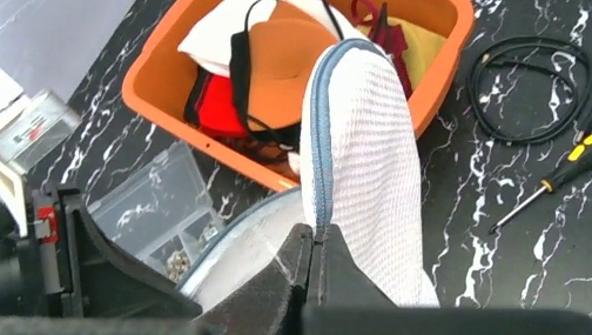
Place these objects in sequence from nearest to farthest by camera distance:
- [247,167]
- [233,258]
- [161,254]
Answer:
[233,258]
[247,167]
[161,254]

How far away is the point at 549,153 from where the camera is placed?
1.702ft

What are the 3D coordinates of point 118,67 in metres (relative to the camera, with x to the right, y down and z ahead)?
(-0.288, -0.163, 0.861)

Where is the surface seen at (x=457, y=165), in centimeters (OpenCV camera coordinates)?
(18.0, -0.3, 55.4)

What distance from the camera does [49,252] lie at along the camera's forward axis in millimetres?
285

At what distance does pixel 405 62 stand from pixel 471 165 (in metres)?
0.134

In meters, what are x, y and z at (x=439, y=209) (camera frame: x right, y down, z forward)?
(0.156, 0.046, 0.539)

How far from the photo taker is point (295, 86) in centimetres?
55.1

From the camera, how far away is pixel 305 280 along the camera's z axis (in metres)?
0.097

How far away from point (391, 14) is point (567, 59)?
208mm

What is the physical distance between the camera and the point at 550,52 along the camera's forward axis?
56.8 centimetres

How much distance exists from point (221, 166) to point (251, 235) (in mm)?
338

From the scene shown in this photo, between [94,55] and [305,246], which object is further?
[94,55]

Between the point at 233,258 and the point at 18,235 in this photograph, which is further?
the point at 233,258

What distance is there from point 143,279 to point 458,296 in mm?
312

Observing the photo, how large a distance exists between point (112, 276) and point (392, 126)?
0.203 metres

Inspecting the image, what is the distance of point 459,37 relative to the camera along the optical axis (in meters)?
0.498

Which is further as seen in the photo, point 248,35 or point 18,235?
point 248,35

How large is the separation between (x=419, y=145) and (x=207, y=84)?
0.288 m

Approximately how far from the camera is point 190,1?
684 millimetres

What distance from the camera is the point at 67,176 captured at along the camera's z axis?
2.596ft

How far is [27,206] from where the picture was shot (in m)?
0.275

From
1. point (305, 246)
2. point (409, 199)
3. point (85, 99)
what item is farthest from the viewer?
point (85, 99)
